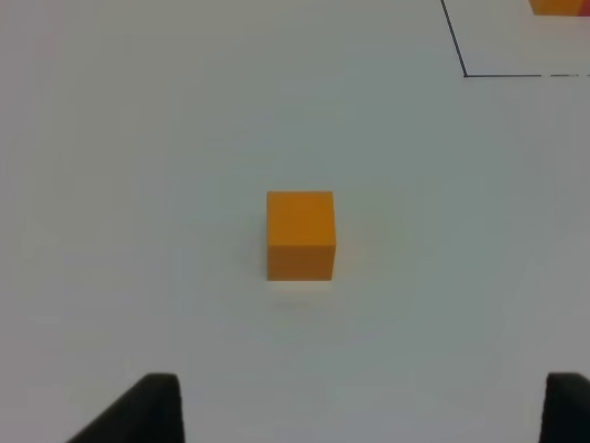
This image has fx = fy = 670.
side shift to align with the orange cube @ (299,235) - 0.031 metres left.
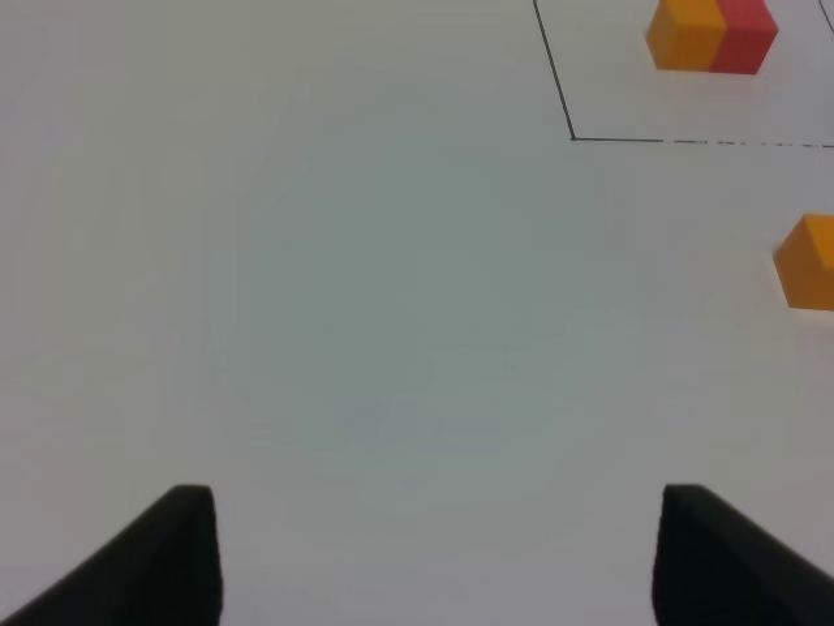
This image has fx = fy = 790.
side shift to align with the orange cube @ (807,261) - 0.218 metres right.
